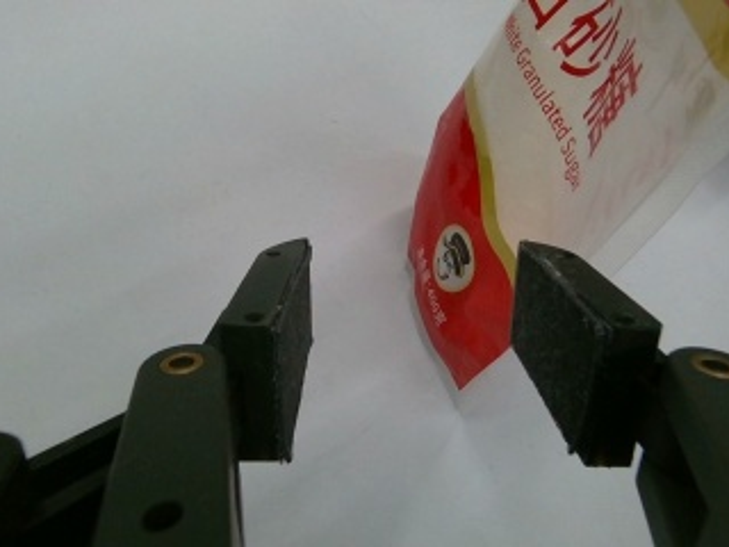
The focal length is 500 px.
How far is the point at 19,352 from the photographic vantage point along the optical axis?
0.158m

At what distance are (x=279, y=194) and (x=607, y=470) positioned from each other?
0.558 feet

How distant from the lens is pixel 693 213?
27.7 centimetres

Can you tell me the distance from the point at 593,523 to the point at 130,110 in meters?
0.249

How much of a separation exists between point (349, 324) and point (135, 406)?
5.08 inches

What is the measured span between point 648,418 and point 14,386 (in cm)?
17.1

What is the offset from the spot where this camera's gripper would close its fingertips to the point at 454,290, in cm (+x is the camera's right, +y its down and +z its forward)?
(2.1, 0.4, 5.7)

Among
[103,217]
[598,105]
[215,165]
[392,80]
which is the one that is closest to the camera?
[598,105]

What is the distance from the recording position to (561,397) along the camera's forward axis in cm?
8.4

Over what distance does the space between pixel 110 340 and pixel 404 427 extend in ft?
0.344

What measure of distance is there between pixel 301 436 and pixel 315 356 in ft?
0.094

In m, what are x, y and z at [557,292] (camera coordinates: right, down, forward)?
(0.034, 0.003, 0.087)

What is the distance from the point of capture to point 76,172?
0.197m

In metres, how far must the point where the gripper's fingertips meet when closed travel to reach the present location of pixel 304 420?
0.079

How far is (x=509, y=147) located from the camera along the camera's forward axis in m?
0.151

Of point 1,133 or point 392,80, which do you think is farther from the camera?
point 392,80

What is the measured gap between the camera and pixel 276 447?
80mm

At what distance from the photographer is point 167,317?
0.175m

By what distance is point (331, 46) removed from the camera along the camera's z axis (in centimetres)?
27.7

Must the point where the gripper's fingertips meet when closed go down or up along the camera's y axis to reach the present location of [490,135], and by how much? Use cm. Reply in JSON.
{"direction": "up", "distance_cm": 4.6}

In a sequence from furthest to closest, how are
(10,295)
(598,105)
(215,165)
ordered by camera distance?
(215,165) > (10,295) > (598,105)

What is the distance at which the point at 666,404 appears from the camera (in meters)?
0.068

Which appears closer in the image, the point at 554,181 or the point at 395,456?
the point at 554,181

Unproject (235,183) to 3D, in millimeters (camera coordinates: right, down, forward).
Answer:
(-55, -39, 212)

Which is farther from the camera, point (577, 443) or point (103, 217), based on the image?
point (103, 217)

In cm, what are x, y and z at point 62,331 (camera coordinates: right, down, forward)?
(-10.1, 1.9, 16.4)

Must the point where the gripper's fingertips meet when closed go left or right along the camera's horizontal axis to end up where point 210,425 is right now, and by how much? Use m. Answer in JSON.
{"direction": "left", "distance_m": 0.029}
